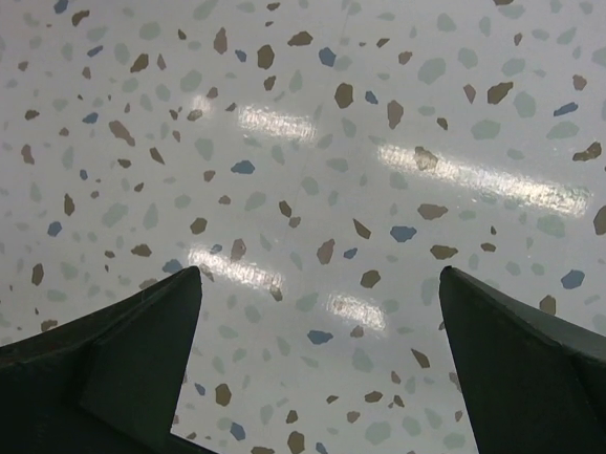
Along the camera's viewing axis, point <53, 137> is 37.4 centimetres out.
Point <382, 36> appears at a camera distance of 30.3 centimetres.
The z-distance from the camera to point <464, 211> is 29.2 centimetres.
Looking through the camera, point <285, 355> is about 32.7 centimetres away.
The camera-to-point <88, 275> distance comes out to 36.9 centimetres.
